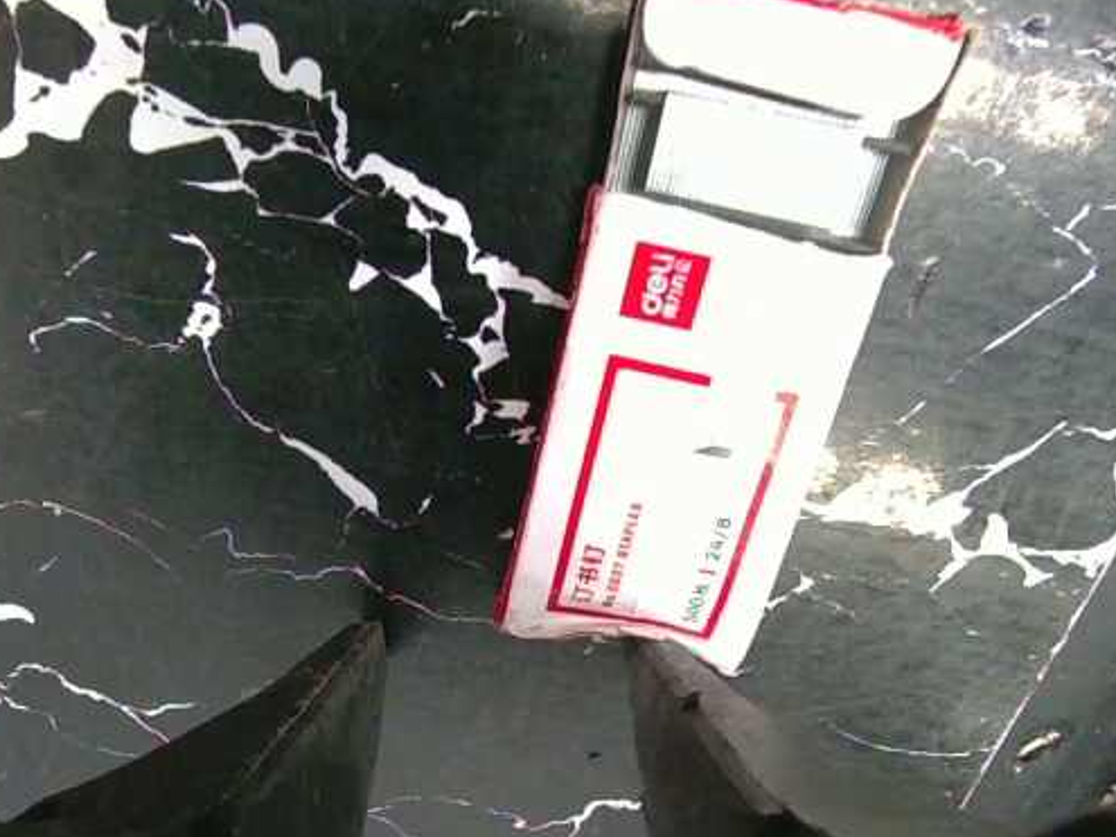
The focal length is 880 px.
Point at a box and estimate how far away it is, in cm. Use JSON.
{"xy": [778, 104], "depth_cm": 10.8}
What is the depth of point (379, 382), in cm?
13.5
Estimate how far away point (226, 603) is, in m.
0.153
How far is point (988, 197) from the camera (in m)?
0.119
